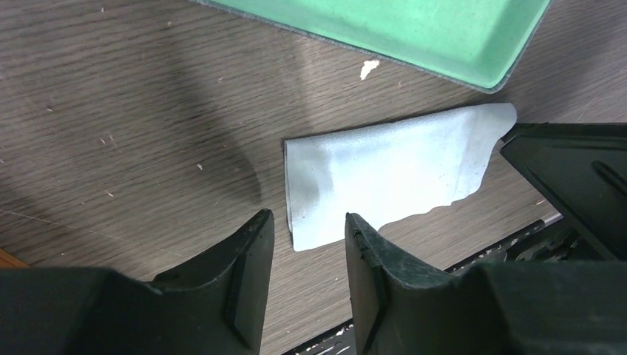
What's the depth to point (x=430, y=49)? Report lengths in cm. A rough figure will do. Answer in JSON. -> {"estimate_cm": 14}
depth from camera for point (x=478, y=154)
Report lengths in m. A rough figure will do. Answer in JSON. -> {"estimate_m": 0.20}
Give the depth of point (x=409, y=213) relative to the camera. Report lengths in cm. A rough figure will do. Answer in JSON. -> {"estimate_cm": 21}
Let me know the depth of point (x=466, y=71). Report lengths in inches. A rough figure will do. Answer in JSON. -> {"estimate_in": 6}
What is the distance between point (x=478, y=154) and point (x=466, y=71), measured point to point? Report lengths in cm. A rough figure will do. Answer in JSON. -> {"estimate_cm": 7}
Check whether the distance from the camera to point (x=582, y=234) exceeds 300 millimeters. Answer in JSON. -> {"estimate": false}
